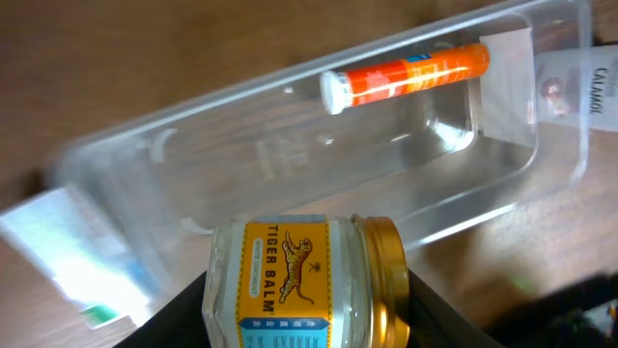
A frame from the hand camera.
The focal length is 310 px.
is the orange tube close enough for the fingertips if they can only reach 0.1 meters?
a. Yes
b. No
b. No
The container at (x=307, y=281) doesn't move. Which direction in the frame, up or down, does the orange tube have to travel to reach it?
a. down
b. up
a. down
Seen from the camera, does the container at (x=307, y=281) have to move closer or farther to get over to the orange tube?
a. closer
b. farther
b. farther
